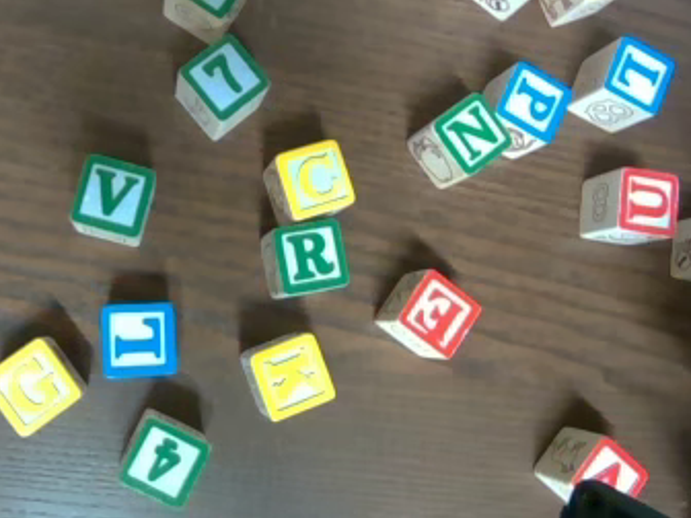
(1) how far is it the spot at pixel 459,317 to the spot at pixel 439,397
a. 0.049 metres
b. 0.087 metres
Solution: a
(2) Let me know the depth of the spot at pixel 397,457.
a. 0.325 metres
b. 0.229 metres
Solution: a
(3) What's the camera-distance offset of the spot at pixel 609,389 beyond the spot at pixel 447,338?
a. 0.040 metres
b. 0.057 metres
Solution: b
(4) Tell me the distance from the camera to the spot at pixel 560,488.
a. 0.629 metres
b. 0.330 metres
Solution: b
